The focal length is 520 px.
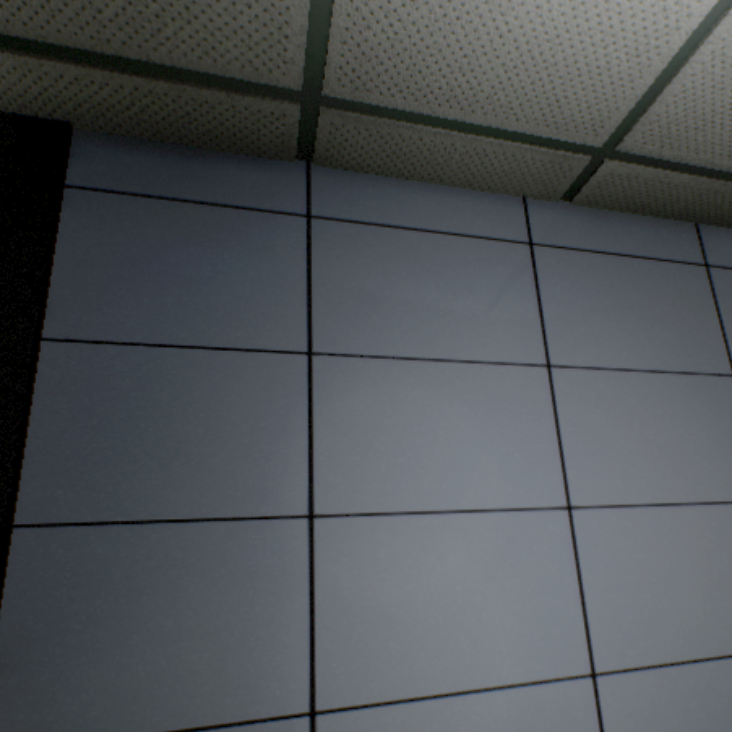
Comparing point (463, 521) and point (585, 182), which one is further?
point (585, 182)

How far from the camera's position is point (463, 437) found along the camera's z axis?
1596 mm

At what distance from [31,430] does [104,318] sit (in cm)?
35

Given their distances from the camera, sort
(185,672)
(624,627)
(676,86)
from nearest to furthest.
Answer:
1. (185,672)
2. (624,627)
3. (676,86)

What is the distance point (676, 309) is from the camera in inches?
77.5

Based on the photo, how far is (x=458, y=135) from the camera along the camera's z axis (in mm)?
1747

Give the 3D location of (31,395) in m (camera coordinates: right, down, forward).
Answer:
(-0.85, 0.08, 1.41)

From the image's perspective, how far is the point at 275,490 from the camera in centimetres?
143

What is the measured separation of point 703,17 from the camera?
4.53 ft

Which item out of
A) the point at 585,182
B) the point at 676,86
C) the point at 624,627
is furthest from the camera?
the point at 585,182

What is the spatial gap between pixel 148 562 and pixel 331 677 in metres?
0.55

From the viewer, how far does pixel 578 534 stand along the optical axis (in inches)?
60.8

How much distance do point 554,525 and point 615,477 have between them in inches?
11.6

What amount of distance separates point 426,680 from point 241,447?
2.65ft

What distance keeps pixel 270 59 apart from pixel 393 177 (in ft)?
1.84

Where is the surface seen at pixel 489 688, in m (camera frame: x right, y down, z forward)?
(0.34, 0.89, 1.33)

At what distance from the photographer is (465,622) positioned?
4.54 ft

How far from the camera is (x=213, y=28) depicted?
1442mm

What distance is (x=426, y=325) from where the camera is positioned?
5.65 ft

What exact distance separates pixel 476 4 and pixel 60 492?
62.8 inches

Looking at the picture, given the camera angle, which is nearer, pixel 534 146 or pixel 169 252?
pixel 169 252

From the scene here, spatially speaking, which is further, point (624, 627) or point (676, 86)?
point (676, 86)

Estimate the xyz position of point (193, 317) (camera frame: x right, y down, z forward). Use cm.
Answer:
(-49, -13, 158)
